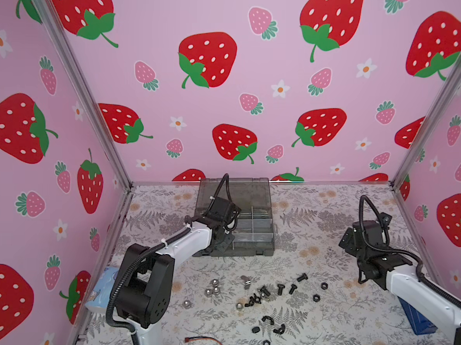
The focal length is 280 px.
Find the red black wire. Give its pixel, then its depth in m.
(186, 339), 0.832 m
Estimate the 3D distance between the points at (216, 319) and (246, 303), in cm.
10.4
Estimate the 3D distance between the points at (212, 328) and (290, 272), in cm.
31.5
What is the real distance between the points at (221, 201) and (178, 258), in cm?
25.1
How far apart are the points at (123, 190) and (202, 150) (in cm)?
41.2
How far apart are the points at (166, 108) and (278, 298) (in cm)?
76.4
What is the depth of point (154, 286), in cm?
50.3
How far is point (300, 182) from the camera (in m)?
1.267
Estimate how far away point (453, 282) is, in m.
0.935
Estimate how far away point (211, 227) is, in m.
0.690
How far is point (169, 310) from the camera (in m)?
0.889
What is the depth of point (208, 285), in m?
0.940
